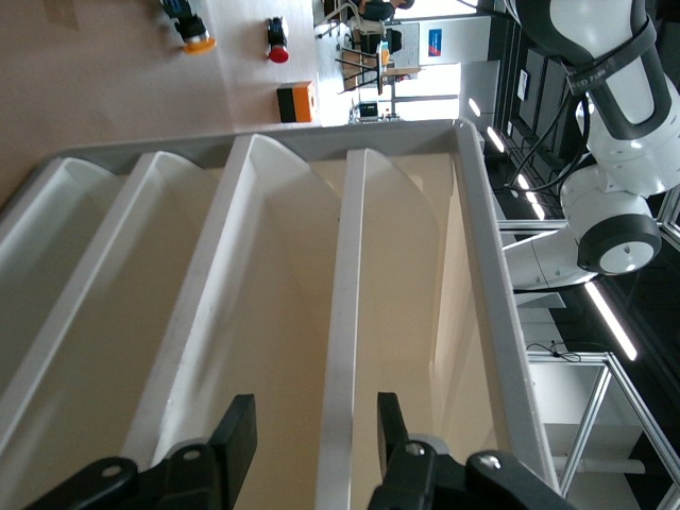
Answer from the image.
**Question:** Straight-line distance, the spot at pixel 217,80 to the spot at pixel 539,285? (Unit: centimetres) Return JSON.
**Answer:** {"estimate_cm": 56.9}

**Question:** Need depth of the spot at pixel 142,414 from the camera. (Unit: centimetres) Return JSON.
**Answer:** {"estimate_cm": 15.2}

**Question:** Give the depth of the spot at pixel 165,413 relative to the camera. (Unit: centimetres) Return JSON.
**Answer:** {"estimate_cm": 15.2}

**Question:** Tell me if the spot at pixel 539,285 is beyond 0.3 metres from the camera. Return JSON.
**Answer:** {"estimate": true}

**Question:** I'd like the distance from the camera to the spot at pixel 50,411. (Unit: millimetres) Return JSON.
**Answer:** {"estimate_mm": 181}

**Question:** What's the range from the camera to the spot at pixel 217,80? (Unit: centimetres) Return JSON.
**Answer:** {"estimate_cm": 56.1}

